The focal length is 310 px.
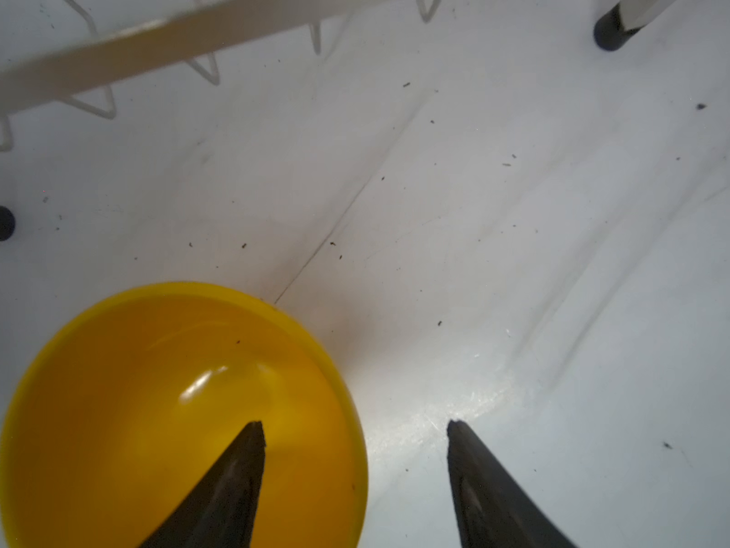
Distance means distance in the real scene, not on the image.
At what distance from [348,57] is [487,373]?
15.7 centimetres

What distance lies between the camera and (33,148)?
141mm

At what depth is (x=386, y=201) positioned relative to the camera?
0.147 metres

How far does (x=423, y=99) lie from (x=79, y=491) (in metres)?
0.200

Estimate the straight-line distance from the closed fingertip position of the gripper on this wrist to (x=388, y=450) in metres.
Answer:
0.069

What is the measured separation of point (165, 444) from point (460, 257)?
156 mm

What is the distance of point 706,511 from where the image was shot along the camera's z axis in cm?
16.0

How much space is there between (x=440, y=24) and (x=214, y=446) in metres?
0.214

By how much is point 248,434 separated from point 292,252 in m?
0.080

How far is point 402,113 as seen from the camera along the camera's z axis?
146mm

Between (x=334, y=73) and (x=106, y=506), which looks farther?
(x=334, y=73)

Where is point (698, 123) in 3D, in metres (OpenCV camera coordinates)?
(0.160, -0.068, 0.151)

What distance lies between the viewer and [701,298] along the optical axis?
155 millimetres

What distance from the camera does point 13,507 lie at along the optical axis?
0.300 feet

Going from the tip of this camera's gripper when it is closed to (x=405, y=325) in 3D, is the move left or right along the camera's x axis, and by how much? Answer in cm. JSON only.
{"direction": "right", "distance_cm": 2.3}

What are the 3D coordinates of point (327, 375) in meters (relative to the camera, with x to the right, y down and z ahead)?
(-0.011, 0.028, 0.092)

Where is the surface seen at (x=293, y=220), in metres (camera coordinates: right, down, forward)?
(-0.035, -0.024, 0.147)

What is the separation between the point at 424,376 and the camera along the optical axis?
0.500 ft

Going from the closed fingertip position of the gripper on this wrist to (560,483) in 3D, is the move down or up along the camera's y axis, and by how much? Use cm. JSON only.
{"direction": "down", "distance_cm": 4.8}

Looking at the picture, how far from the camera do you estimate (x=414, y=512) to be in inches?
6.14

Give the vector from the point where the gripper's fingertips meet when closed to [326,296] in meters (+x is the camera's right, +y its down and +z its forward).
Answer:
(-0.015, -0.039, 0.054)

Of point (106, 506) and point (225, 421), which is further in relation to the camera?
point (225, 421)

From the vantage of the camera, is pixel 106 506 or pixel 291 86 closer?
pixel 106 506

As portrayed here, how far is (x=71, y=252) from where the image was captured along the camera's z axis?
5.68 inches

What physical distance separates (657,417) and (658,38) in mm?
171
